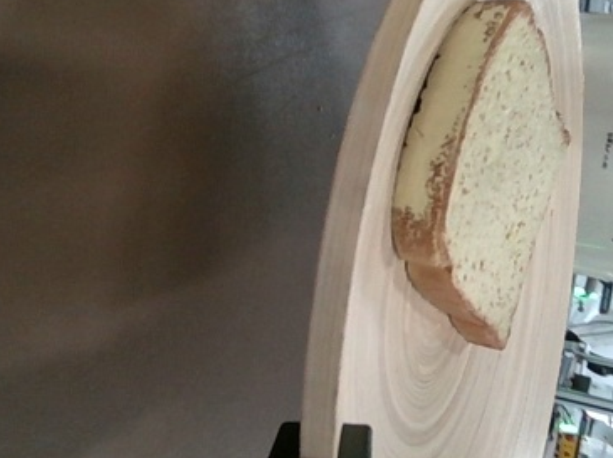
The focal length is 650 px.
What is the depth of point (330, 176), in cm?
32.8
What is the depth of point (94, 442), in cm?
20.1
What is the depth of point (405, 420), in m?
0.207
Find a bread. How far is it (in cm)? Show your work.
Location: (486, 141)
Endpoints: (435, 306), (528, 5)
Apparent span = √((528 - 435)² + (306 - 5)²) = 315 px
Real span ≈ 9.6 cm
Distance from the camera = focal length · real span / apparent span = 650 · 9.6 / 315 = 19.8 cm
